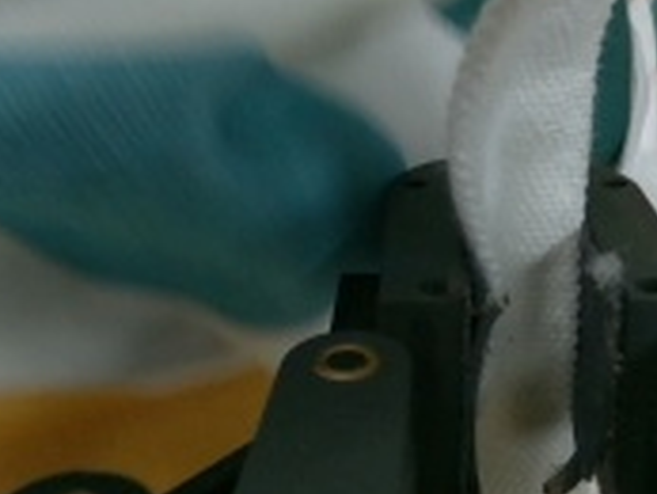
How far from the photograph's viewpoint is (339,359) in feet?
0.259

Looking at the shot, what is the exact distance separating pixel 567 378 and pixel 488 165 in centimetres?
2.5

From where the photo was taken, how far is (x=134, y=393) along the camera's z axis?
140 mm

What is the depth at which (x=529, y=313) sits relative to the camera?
9.1 cm

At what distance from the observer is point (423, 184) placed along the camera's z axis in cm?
11.8

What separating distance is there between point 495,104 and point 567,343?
0.090ft

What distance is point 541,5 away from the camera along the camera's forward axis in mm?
79

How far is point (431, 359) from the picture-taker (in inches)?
3.25

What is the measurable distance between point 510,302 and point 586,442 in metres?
0.017

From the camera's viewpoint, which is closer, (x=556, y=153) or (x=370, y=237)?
(x=556, y=153)

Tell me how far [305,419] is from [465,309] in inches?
0.83

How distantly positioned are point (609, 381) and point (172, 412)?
0.084m

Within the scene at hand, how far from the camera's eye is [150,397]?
0.465 feet

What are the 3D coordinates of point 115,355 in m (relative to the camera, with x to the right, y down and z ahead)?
(-0.031, 0.016, 0.131)

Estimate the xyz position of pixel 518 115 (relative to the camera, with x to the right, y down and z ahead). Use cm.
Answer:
(2.1, -1.4, 8.7)

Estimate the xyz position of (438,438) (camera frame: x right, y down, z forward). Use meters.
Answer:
(0.011, 0.019, 0.083)

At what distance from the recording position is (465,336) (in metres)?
0.083

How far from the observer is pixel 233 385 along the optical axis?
150mm

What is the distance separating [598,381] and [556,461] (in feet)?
0.051
